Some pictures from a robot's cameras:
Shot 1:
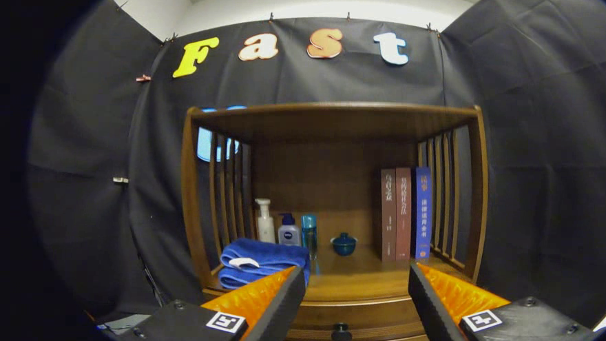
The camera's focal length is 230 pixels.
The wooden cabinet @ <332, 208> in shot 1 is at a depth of 0.670 m.
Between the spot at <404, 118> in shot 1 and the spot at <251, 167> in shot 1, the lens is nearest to the spot at <404, 118> in shot 1.
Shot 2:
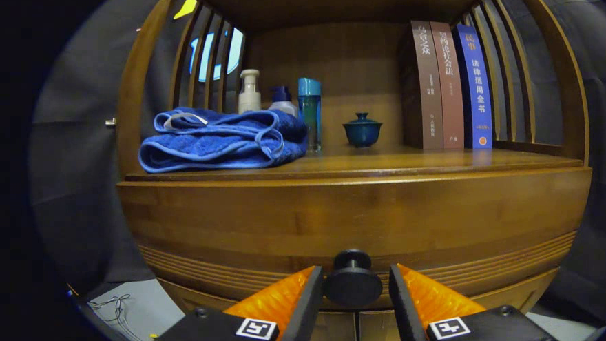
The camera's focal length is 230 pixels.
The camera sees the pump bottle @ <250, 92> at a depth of 0.387 m.
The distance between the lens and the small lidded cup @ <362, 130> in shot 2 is 0.369 m.
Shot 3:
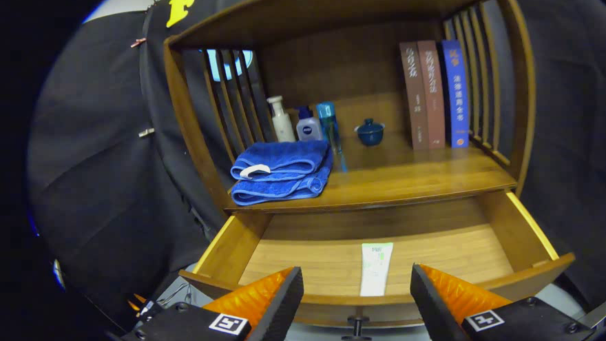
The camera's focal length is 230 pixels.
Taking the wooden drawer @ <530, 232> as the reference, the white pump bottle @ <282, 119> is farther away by 0.358 m.
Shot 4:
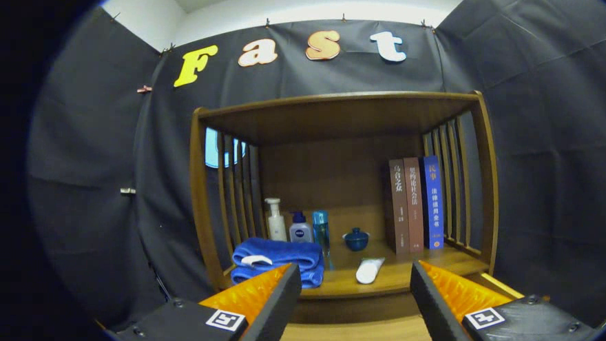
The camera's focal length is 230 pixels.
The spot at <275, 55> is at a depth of 1.174 m.
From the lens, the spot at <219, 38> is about 1.246 m away.
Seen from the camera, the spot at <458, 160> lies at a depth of 0.433 m.
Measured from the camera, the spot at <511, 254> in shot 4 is 0.577 m away.
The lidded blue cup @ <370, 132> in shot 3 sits 0.491 m from the camera.
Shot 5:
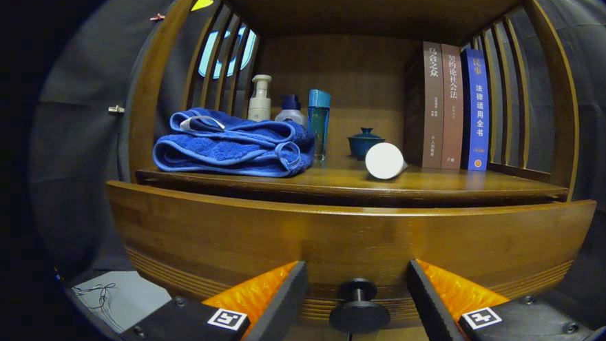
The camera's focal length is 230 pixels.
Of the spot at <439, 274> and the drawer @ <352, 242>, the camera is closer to the spot at <439, 274>.
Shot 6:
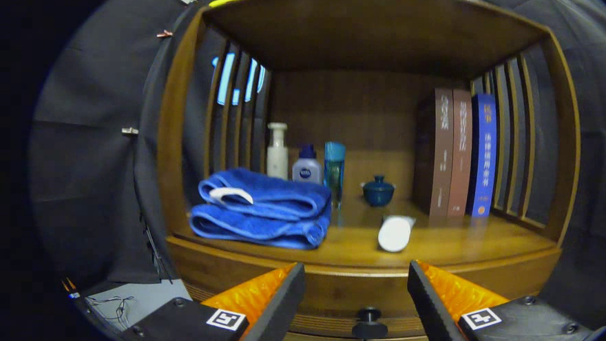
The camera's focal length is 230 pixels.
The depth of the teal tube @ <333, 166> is 0.409 m.
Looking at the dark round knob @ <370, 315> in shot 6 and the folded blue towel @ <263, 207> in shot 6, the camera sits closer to the dark round knob.
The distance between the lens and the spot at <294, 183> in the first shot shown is 0.690 m.
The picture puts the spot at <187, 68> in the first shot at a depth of 1.148 m.
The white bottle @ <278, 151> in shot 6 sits 0.440 m from the camera.
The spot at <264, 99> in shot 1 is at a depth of 1.104 m.
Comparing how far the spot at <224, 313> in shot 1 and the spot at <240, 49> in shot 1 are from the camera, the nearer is the spot at <224, 313> in shot 1.
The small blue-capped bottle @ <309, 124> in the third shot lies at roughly 0.532 m from the camera.
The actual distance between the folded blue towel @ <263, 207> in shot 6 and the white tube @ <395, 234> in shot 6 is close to 0.160 m.
